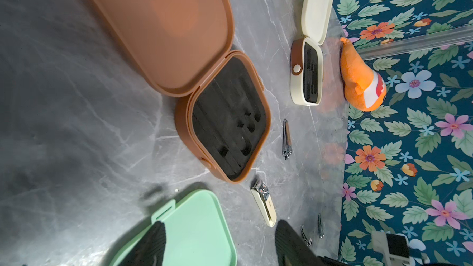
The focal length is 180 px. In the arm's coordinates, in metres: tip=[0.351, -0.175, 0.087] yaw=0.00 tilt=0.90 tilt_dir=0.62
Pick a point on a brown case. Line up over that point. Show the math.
Brown case: pixel (226, 123)
Where the gripper would land: (161, 195)
Gap right in the picture ≈ 0.060 m
Gap up in the picture ≈ 0.057 m
Picture right, in the arm's axes = (cos(yaw), sin(yaw)) = (cos(0.00), sin(0.00)) = (1.000, 0.000)
Picture up, in the arm's axes = (-sin(yaw), cos(yaw)) = (0.000, 1.000)
Move = gap right · picture right + gap up · picture up = 0.060 · (1.000, 0.000) + 0.057 · (0.000, 1.000) = (0.060, 0.057) m
New position = tip + move = (0.351, -0.175) + (0.060, 0.057) = (0.411, -0.118) m
Distance to move = √(0.060² + 0.057²) = 0.083 m
Lined up before moving (within 0.02 m)? 0.083 ≥ 0.02, so no
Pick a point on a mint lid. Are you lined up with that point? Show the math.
Mint lid: pixel (195, 233)
Where the gripper would land: (161, 195)
Gap right in the picture ≈ 0.036 m
Gap up in the picture ≈ -0.043 m
Picture right, in the arm's axes = (cos(yaw), sin(yaw)) = (cos(0.00), sin(0.00)) = (1.000, 0.000)
Picture up, in the arm's axes = (-sin(yaw), cos(yaw)) = (0.000, 1.000)
Move = gap right · picture right + gap up · picture up = 0.036 · (1.000, 0.000) + (-0.043) · (0.000, 1.000) = (0.036, -0.043) m
New position = tip + move = (0.351, -0.175) + (0.036, -0.043) = (0.387, -0.218) m
Distance to move = √(0.036² + (-0.043)²) = 0.056 m
Lined up (within 0.02 m)? 0.056 ≥ 0.02, so no
